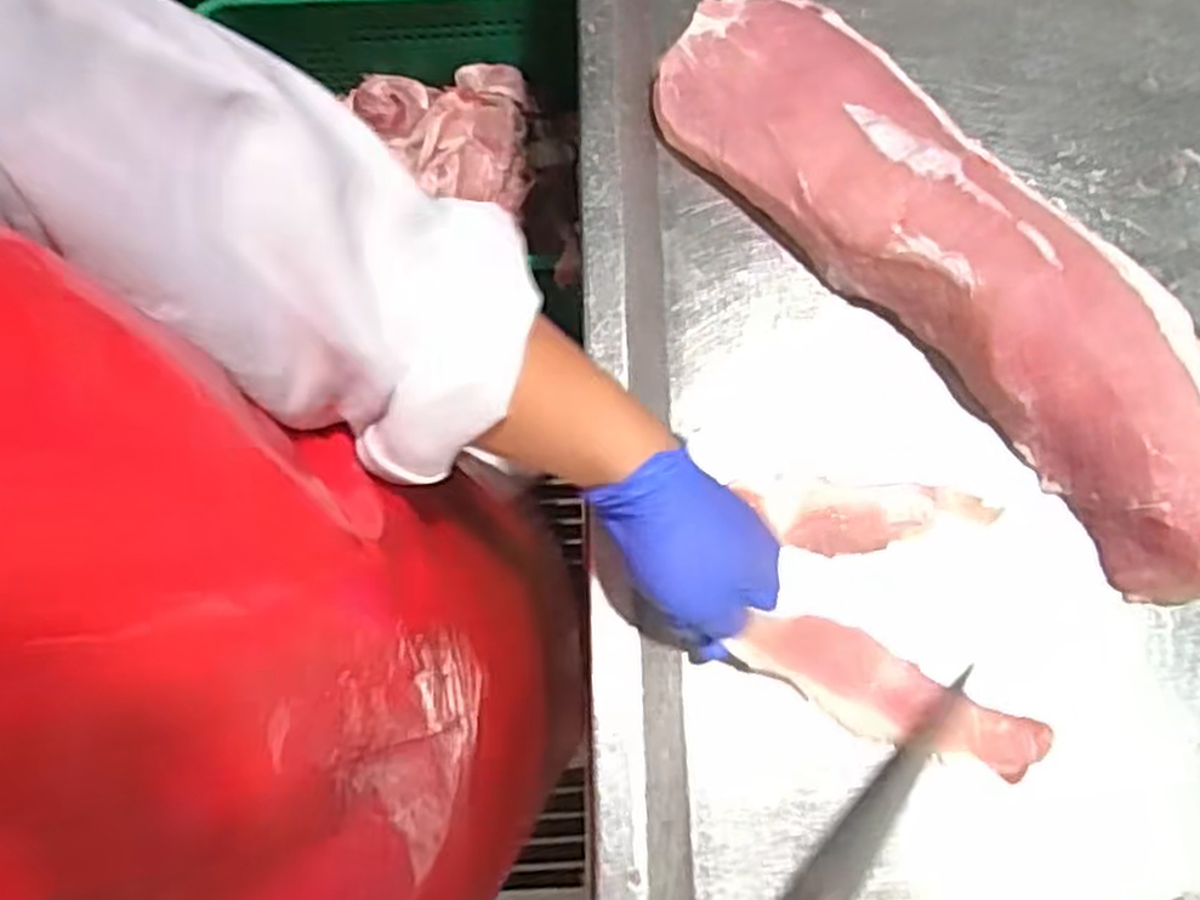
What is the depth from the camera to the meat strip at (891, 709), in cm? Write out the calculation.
Edges: (747, 622), (1030, 768)
Actual size across the view ~ 17.3 cm
Size in the image = sqrt((1030 - 747)**2 + (768 - 622)**2) = 318 px
Focal length ~ 920 px
Distance = focal length * actual size / size in the image = 920 * 17.3 / 318 = 50.1 cm
